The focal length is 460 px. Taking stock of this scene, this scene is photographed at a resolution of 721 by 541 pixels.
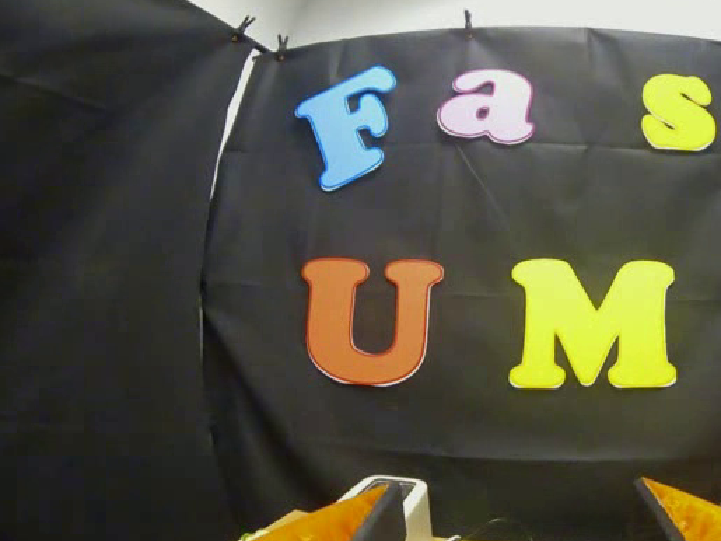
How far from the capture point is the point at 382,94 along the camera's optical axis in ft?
3.52

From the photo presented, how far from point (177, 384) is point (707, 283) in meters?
1.17

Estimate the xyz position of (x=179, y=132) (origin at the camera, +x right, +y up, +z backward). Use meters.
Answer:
(-0.474, 0.370, -0.998)

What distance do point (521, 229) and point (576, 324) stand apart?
25.6cm

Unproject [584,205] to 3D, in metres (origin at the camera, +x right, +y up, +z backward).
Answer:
(0.464, 0.165, -0.851)

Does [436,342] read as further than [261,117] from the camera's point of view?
No

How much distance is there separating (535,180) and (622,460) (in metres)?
0.70

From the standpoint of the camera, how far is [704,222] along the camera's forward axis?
74.0cm

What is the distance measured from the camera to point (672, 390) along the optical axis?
0.69 meters

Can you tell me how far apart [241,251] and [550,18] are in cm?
113.2

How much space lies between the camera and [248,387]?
3.218 feet

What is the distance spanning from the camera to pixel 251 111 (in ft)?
3.84

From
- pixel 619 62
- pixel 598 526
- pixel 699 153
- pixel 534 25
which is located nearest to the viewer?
pixel 598 526

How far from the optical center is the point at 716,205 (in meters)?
0.73

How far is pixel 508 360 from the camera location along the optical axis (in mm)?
849

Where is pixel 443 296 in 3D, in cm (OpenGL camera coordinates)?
(17.2, -6.1, -92.1)

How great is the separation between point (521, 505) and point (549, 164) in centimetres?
83.4

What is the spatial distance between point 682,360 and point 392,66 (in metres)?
1.07

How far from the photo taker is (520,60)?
967 mm

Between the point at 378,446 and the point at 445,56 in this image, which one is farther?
the point at 445,56

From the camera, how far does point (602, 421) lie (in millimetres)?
739

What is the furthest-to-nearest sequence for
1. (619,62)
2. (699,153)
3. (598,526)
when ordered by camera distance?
(619,62) → (699,153) → (598,526)

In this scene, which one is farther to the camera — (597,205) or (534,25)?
(534,25)
